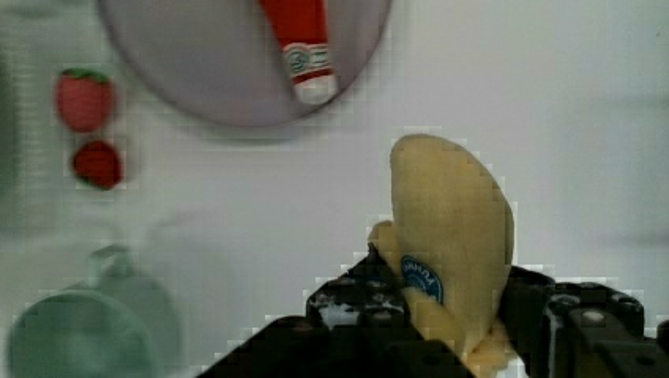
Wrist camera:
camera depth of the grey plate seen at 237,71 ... 42.1 centimetres
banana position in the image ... 453,237
